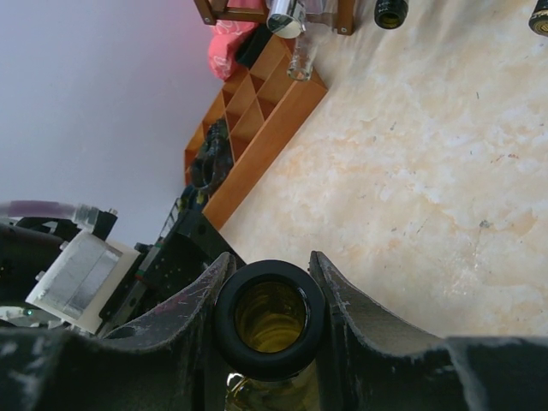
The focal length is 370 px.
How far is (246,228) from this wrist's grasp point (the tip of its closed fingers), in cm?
44.7

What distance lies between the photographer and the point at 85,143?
0.796 m

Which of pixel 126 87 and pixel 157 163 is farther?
pixel 157 163

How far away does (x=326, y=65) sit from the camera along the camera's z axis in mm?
542

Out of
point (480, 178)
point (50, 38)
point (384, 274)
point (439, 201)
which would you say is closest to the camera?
point (480, 178)

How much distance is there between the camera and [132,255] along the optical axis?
0.812 feet

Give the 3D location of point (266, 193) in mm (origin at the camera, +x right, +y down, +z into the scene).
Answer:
(-11, -18, 572)

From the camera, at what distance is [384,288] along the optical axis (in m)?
0.340

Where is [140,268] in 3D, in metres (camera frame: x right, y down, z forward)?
(-0.091, 0.043, 0.254)

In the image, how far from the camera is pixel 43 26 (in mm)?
690

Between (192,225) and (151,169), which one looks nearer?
(192,225)

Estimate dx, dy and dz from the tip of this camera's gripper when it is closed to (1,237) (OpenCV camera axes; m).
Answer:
(-0.179, 0.000, 0.096)

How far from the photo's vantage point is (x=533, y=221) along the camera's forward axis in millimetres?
252

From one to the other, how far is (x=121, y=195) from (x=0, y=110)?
278 millimetres

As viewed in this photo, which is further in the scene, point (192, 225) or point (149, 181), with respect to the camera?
point (149, 181)

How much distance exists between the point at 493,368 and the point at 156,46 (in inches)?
33.86

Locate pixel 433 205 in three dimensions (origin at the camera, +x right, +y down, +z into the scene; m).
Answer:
(0.141, 0.000, 0.323)

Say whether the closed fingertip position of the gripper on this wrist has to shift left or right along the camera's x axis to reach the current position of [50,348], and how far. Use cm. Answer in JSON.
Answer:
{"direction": "left", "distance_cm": 2.1}

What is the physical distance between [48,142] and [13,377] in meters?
0.869

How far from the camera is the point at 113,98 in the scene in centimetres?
78.1

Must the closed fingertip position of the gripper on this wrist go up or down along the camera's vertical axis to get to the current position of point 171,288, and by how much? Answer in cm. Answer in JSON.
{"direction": "down", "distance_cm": 4.0}

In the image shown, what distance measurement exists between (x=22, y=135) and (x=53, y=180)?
105mm

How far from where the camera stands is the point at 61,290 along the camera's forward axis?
19.9cm

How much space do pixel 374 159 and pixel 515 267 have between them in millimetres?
186

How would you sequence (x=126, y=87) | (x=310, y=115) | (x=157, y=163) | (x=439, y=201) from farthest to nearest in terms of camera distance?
1. (x=157, y=163)
2. (x=126, y=87)
3. (x=310, y=115)
4. (x=439, y=201)

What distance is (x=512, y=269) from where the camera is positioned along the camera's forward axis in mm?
254

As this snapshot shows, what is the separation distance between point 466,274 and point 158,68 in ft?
2.399
